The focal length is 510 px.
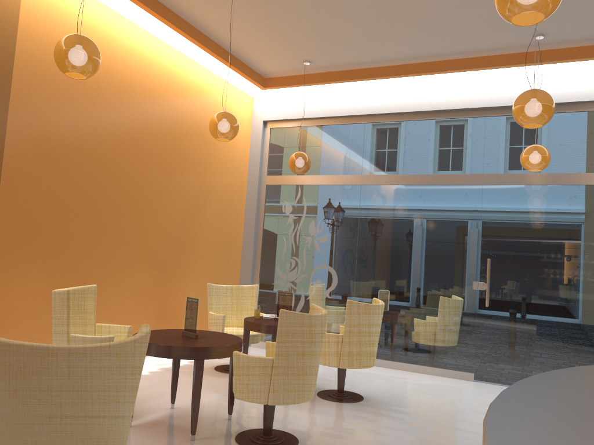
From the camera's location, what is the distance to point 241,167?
25.9ft

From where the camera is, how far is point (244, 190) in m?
8.00

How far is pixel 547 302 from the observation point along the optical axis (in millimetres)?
6192

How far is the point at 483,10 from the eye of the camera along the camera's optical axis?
5.19 meters

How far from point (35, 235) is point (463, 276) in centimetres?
497

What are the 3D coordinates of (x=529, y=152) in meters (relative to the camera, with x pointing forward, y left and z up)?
(5.44, -2.46, 0.74)

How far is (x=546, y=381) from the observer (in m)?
1.29

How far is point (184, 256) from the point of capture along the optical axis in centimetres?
669

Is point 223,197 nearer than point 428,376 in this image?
No

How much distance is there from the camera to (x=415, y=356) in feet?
22.3

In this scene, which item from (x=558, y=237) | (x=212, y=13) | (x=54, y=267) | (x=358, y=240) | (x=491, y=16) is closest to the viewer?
(x=54, y=267)

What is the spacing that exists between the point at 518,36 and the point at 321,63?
95.4 inches

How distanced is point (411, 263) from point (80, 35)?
4944mm

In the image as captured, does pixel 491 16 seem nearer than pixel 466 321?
Yes

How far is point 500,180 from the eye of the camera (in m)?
6.54

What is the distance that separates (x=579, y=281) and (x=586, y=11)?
2.99 meters

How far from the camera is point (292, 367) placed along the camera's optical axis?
3585 millimetres

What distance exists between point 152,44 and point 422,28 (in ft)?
10.2

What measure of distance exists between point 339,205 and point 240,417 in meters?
3.79

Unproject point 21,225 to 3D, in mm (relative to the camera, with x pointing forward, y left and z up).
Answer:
(4582, 2457, -23)

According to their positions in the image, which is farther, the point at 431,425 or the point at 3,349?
the point at 431,425

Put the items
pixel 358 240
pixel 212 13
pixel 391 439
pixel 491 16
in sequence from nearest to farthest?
pixel 391 439, pixel 491 16, pixel 212 13, pixel 358 240

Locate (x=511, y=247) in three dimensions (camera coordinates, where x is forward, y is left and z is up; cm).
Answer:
(642, -268, -31)
